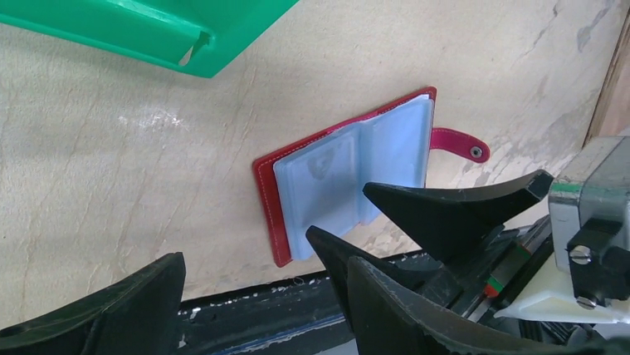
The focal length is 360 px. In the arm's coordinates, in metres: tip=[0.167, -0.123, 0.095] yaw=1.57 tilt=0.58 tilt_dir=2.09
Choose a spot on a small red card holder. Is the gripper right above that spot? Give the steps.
Small red card holder: at (450, 140)
Spot straight below the gripper: (194, 172)
Error right in the image ≈ 0.216 m
Error up in the image ≈ -0.016 m, ignoring height (the point only appears above the landing spot because of the viewpoint)
Image right, in the arm's axes = (cos(yaw), sin(yaw)) = (cos(1.57), sin(1.57)) = (0.001, 1.000)
Image up, in the arm's axes = (-sin(yaw), cos(yaw)) = (-1.000, 0.001)
Move = error right * image right + error up * image up = 0.216 * (0.001, 1.000) + (-0.016) * (-1.000, 0.001) = (0.016, 0.216) m
Goal = tip + move = (0.167, -0.123) + (0.016, 0.216) = (0.183, 0.093) m
Distance to move = sqrt(0.016^2 + 0.216^2) = 0.217 m
Lined up (within 0.02 m)? 0.217 >= 0.02, so no
